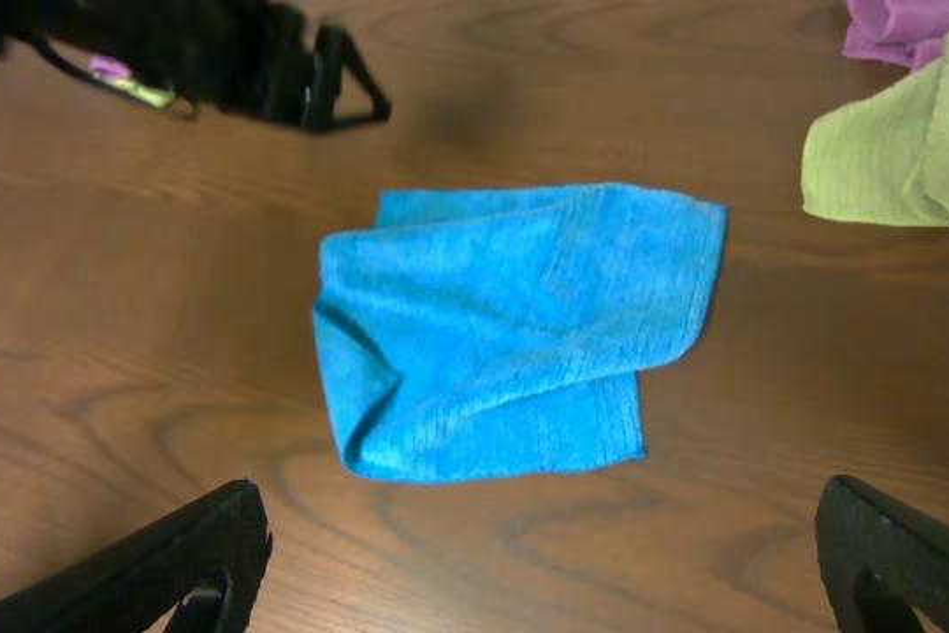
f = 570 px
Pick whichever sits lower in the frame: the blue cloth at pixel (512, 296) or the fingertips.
the fingertips

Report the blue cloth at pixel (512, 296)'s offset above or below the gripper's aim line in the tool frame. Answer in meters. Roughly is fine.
down 0.10

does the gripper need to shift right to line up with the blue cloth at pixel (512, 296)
no

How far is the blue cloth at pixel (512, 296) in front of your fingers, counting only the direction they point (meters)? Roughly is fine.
0.34

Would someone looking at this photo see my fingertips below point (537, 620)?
no

